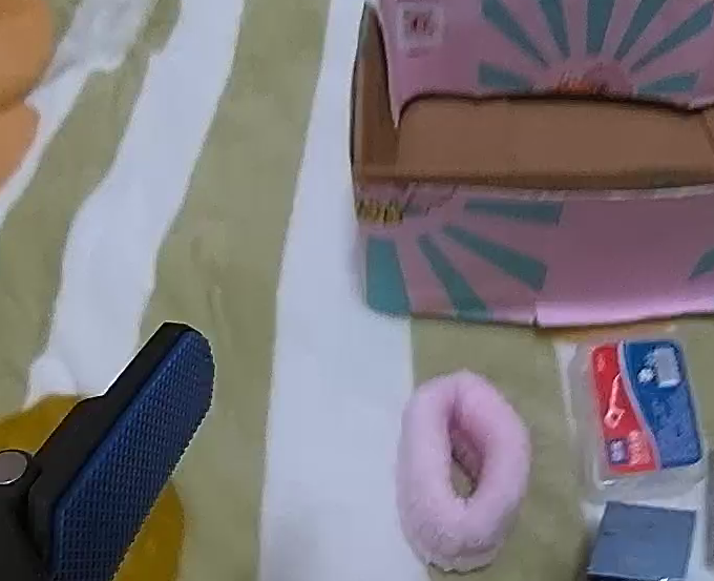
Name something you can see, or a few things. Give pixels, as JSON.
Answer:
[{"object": "pink scrunchie", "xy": [466, 478]}]

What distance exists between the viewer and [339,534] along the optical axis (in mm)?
264

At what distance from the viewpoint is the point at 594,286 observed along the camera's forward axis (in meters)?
0.30

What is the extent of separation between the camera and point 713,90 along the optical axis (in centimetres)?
37.5

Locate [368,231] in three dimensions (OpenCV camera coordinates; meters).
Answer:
(0.005, -0.025, 0.279)

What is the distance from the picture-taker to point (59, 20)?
48.9 centimetres

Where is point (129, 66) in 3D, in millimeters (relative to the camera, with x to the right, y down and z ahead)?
(-189, -168, 478)

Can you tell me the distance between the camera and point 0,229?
1.267 ft

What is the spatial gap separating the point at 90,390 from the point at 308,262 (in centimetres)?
13.6

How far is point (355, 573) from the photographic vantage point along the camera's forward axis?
0.25m

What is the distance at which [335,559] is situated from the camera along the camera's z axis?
0.839 ft

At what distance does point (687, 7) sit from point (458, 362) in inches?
10.11

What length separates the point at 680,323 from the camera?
310 millimetres

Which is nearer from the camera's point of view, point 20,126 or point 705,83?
point 705,83

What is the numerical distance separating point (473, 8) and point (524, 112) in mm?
79

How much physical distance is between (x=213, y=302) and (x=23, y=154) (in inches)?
8.82

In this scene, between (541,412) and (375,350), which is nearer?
(541,412)

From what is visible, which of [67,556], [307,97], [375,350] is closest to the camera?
[67,556]
